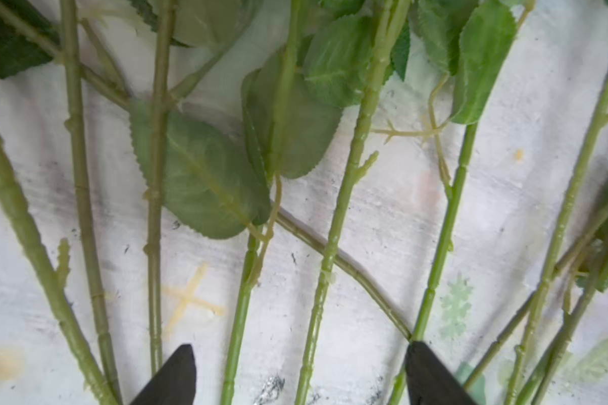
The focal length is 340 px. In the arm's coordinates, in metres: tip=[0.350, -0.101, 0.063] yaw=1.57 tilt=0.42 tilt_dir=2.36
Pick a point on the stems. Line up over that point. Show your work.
Stems: at (238, 326)
Spot straight below the gripper: (268, 275)
Error right in the image ≈ -0.014 m
Error up in the image ≈ -0.018 m
Image right, in the arm's axes = (cos(yaw), sin(yaw)) = (cos(1.57), sin(1.57)) = (0.001, 1.000)
Image up, in the arm's axes = (-sin(yaw), cos(yaw)) = (-1.000, 0.001)
Move = error right × image right + error up × image up = -0.014 × (0.001, 1.000) + (-0.018) × (-1.000, 0.001) = (0.018, -0.014) m
Target = tip + move = (0.350, -0.101) + (0.018, -0.014) = (0.368, -0.115) m
Length of the move = √(0.018² + (-0.014)²) = 0.023 m
Lined up before moving (within 0.02 m)? 0.023 ≥ 0.02, so no
